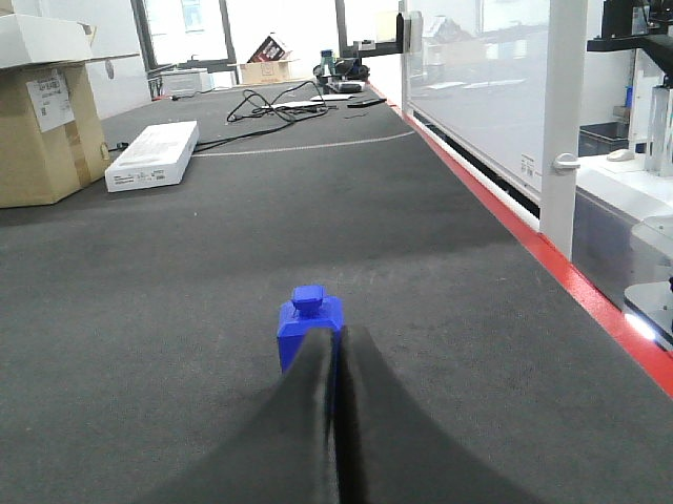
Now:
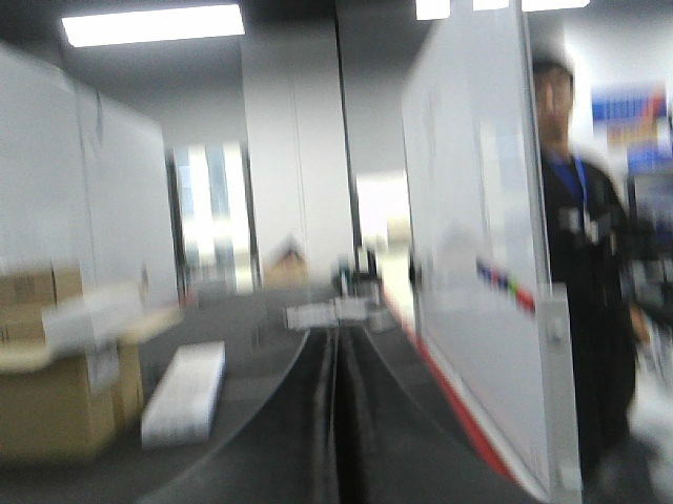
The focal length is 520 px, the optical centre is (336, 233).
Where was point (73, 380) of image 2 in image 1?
[19, 118]
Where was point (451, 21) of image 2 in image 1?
out of view
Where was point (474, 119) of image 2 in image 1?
out of view
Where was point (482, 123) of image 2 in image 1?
out of view
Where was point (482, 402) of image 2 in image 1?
[472, 141]
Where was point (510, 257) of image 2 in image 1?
out of view
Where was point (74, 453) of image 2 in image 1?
[34, 196]
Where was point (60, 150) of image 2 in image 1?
out of view
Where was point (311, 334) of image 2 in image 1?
on the gripper
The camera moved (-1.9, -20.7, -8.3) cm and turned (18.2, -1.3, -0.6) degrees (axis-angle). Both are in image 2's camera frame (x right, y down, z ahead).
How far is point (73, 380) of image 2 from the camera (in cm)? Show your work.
Match in image 1: (19, 118)
Lens distortion: small
With the camera's turn undone = (19, 118) rotated by (-18.2, 1.3, 0.6) degrees = (41, 282)
Parallax in y = 282 − 380 = -98 px
Pixels from centre = 282 − 233 = 49 px
Depth = (focal length × move down − pixels from centre × move ahead) ÷ parallax = (520 × (-20.7) − 49 × (-8.3)) ÷ (-98) = (-10764 − (-406.7)) ÷ (-98) = -10357.3 ÷ (-98) = 105.7 cm
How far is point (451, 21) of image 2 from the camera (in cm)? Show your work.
Match in image 1: out of view, so can't triangulate
Depth ≈ 111.9 cm
